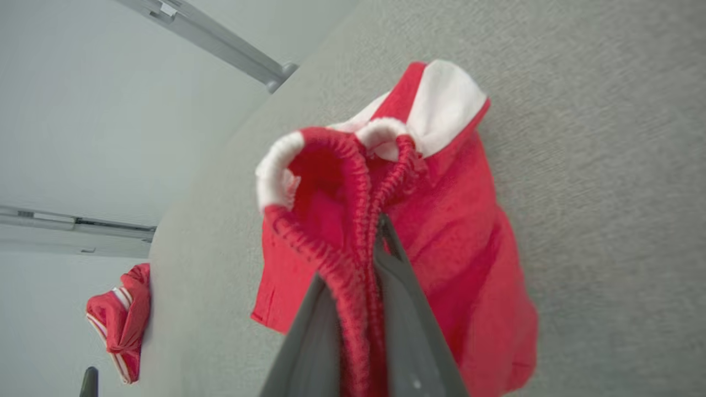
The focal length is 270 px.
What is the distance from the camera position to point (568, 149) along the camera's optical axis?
0.142m

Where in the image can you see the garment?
(452, 231)

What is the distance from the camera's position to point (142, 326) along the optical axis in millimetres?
457

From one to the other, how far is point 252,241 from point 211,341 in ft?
0.413

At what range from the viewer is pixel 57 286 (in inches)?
31.60

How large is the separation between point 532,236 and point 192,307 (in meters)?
0.382

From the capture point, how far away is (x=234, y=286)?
0.970ft

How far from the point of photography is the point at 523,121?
0.159 metres

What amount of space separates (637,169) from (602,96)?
0.043 metres

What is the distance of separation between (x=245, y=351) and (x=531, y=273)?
10.19 inches

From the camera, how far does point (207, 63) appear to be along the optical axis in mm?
625

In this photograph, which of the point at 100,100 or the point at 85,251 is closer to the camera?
the point at 100,100

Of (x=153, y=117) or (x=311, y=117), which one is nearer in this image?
(x=311, y=117)

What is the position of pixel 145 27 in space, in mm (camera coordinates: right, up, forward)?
(-415, 343, 531)

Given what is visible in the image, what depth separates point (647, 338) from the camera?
4.35 inches

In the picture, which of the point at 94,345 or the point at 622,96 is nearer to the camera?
the point at 622,96

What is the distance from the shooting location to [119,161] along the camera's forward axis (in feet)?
2.827

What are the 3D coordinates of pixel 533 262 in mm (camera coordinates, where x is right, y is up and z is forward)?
(95, -34, 141)
